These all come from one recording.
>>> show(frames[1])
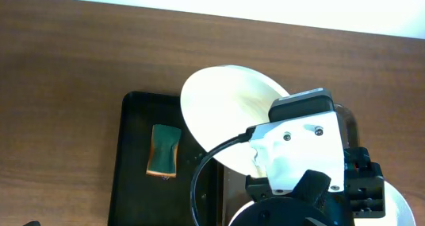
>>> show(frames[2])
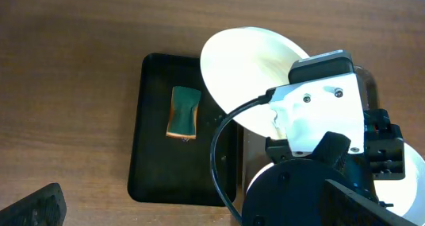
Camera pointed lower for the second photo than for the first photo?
yes
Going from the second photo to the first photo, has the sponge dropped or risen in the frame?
dropped
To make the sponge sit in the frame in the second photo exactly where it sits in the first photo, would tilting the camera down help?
no
